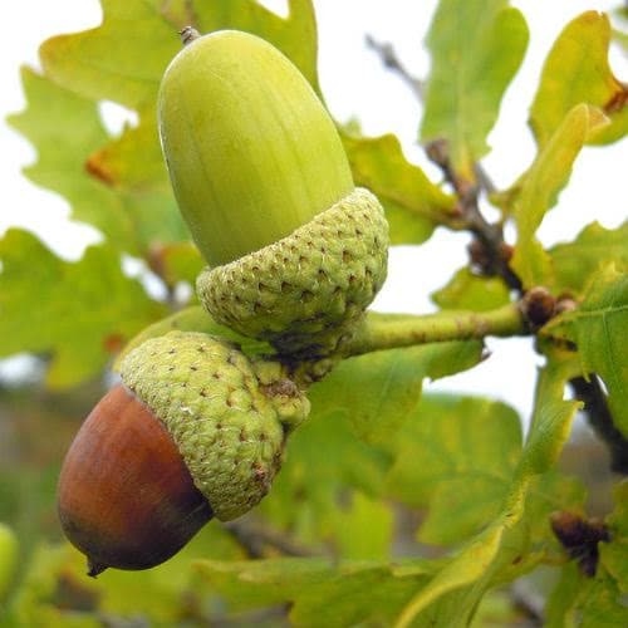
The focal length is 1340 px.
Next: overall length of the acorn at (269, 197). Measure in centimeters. 3.1cm.
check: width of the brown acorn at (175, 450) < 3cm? Yep.
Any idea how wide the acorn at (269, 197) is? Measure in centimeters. 1.5cm.
